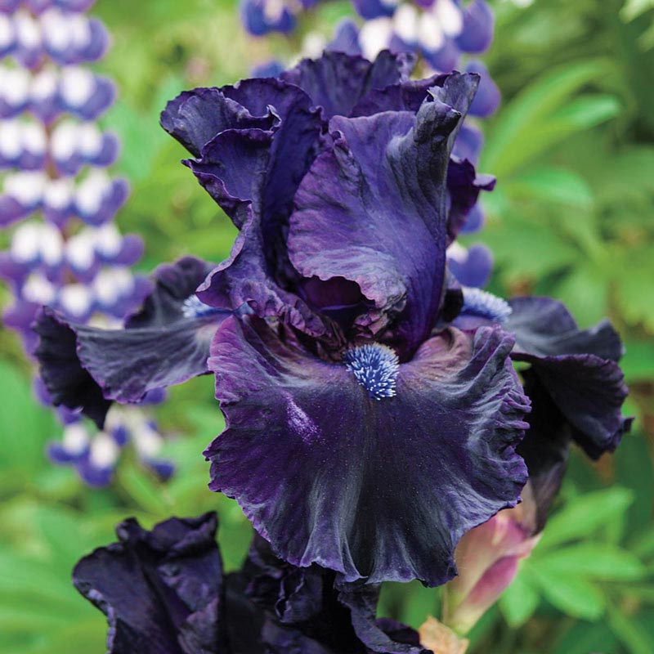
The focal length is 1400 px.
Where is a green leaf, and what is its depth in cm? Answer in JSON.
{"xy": [593, 562], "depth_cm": 57.2}
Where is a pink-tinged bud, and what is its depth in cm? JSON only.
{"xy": [489, 563], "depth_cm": 40.2}
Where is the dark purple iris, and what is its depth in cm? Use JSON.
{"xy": [347, 322], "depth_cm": 36.9}
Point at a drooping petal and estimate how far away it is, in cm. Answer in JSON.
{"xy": [367, 451], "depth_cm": 33.5}
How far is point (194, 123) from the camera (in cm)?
35.4
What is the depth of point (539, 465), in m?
0.39
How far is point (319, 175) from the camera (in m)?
0.35
